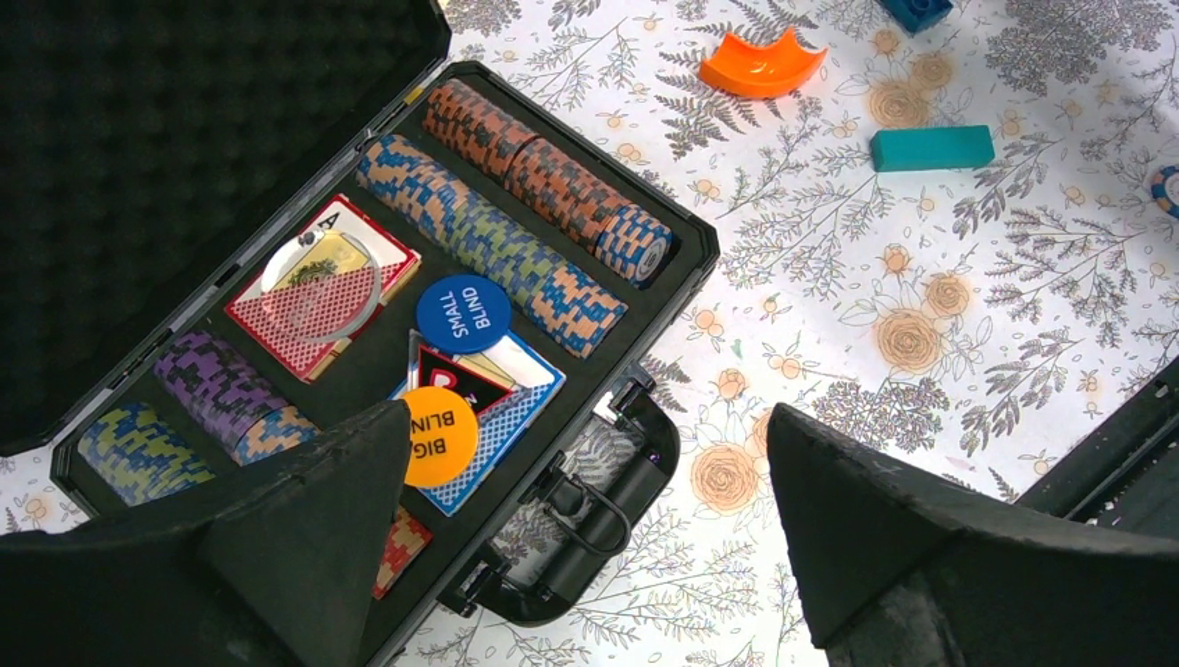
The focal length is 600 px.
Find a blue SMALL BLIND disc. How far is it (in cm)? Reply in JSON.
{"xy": [463, 314], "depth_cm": 31.0}
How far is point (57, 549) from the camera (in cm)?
5.3
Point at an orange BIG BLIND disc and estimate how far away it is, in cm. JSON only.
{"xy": [438, 435], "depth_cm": 28.9}
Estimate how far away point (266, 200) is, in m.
0.34
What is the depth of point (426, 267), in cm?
33.4
